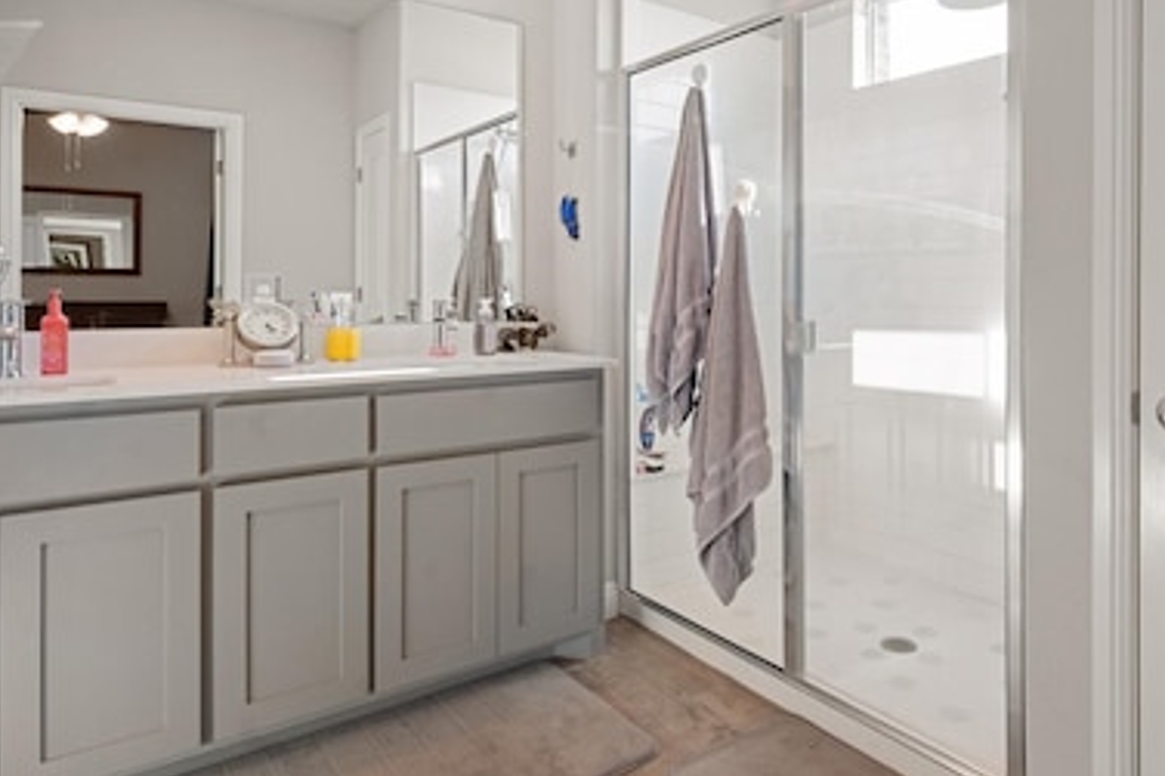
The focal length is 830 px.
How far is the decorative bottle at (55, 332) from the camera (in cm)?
208.0
